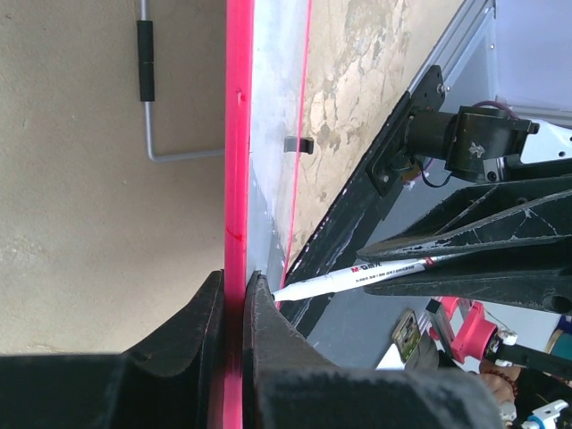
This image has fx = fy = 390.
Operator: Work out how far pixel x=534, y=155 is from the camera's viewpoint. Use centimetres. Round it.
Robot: 46 cm.
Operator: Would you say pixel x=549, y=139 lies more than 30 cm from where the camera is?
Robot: Yes.
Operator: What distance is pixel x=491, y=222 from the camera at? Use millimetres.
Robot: 172 mm.
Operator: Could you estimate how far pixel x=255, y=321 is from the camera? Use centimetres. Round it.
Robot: 9 cm.
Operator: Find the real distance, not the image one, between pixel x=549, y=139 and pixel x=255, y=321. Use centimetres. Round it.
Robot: 48 cm.
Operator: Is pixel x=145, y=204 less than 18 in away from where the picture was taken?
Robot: Yes.
